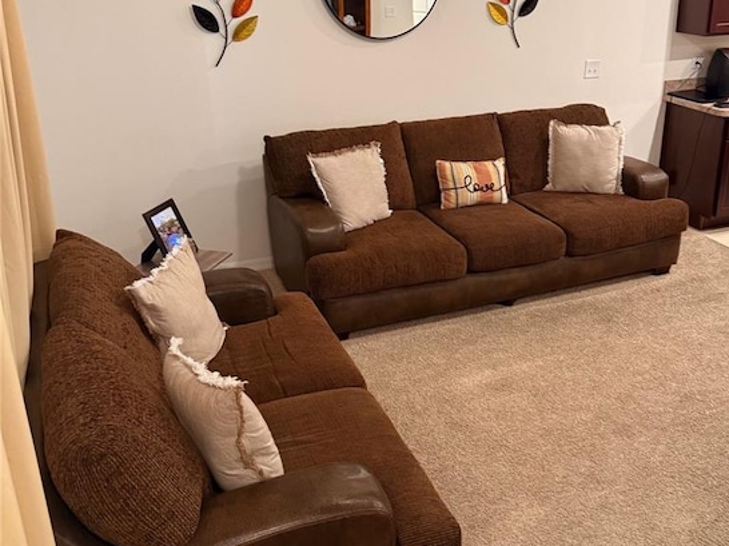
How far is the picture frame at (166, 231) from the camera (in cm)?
382.8
